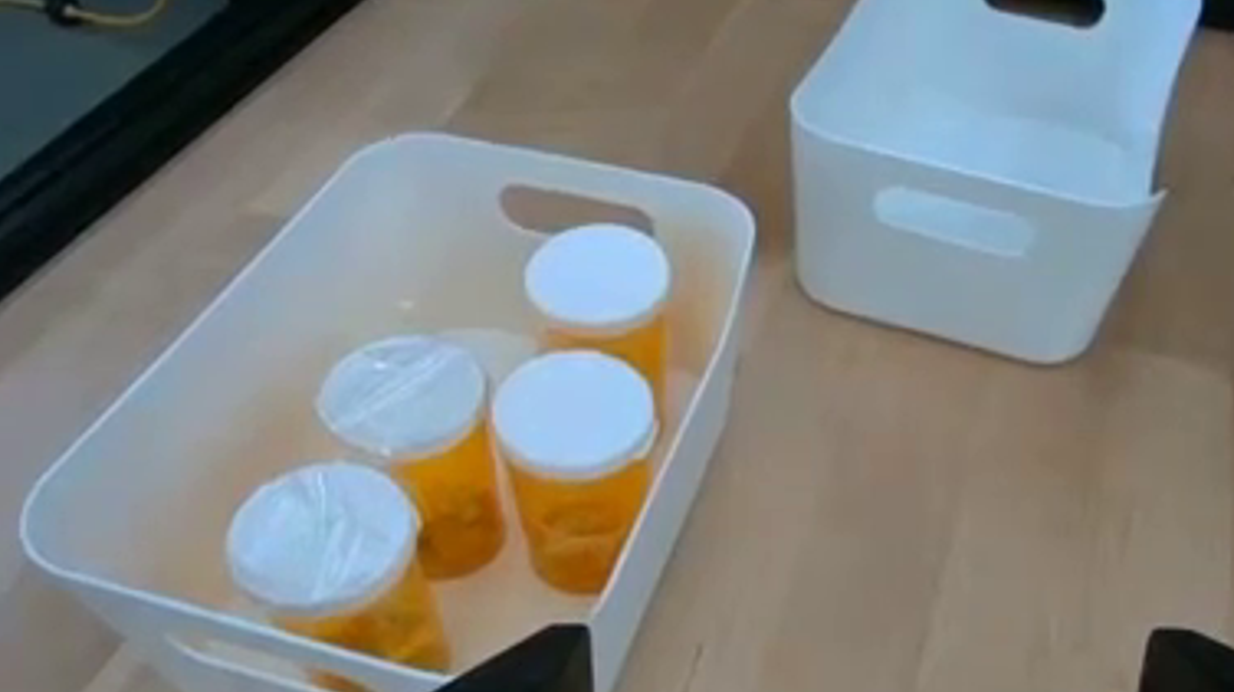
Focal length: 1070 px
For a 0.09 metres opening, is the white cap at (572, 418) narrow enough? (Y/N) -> Y
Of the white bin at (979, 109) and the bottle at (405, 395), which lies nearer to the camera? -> the bottle
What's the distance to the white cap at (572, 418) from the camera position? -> 0.294 metres
